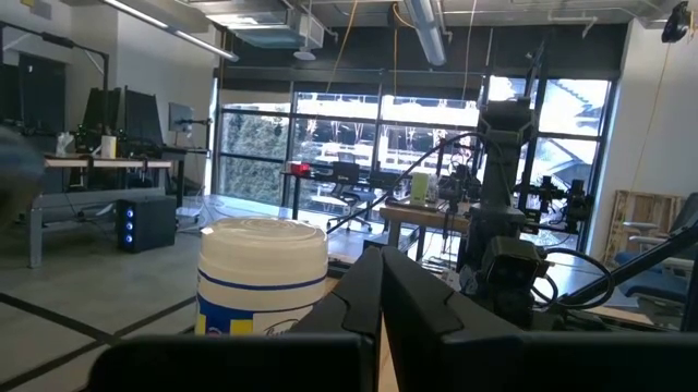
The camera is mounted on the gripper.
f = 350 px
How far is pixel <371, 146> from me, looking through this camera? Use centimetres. 476.5 centimetres
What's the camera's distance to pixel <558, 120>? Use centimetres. 420.1 centimetres
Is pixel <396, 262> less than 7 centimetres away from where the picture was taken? no
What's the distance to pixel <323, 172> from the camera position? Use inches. 177.3 inches
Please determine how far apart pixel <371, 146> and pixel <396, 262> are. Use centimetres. 473.8 centimetres
